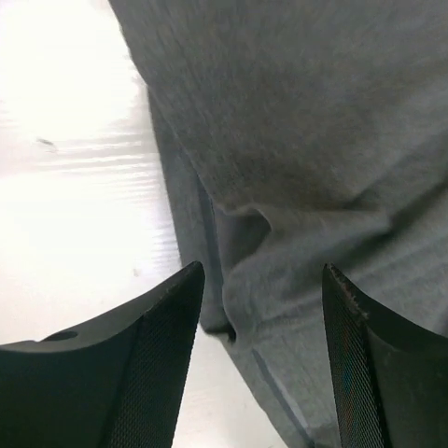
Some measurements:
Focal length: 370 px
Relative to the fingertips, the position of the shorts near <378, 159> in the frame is higher.
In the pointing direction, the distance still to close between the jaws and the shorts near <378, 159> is 75 mm.
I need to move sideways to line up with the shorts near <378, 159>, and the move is 62 mm to the right.
